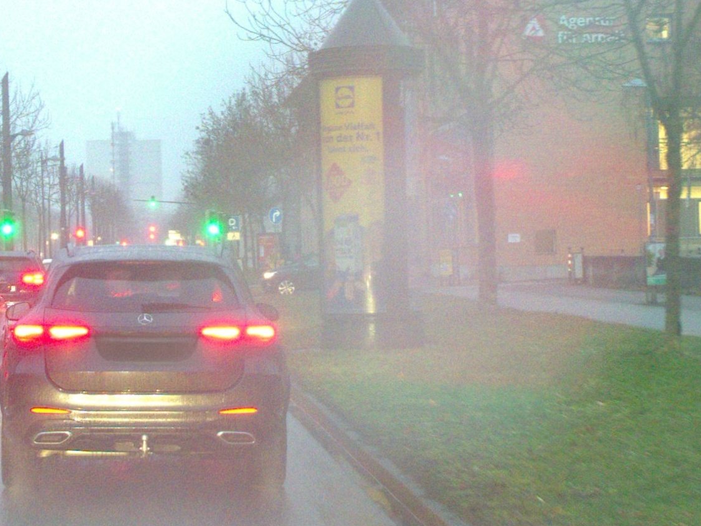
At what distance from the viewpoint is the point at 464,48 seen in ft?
123

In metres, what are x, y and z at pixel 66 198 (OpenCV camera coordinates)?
(-1.71, -0.39, 12.80)

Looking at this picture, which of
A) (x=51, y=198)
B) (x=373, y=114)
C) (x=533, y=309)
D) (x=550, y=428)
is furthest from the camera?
(x=533, y=309)

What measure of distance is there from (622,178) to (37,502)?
6607cm

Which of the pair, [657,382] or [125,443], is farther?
[657,382]

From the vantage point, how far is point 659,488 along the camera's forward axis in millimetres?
12599

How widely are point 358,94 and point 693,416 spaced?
46.2 feet

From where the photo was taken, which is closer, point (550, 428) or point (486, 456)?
point (486, 456)

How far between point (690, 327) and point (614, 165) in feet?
175

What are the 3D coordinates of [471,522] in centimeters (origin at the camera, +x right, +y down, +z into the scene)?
(64, 137, 1138)

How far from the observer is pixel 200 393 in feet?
42.2

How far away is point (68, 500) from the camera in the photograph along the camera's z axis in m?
12.7

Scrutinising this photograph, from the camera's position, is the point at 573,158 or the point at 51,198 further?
the point at 573,158

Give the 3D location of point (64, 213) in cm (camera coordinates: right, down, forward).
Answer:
(-173, -30, 1281)

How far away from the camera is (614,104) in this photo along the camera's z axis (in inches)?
3054

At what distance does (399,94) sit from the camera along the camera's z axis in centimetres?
3070

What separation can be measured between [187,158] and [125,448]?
1.79 metres

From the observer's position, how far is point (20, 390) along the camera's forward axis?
12.7 meters

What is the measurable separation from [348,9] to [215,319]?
59.6 ft

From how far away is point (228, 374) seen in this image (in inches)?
508

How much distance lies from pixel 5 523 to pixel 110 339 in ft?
4.14

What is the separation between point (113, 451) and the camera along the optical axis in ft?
42.4

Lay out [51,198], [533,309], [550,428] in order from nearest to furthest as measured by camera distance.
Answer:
[51,198] < [550,428] < [533,309]
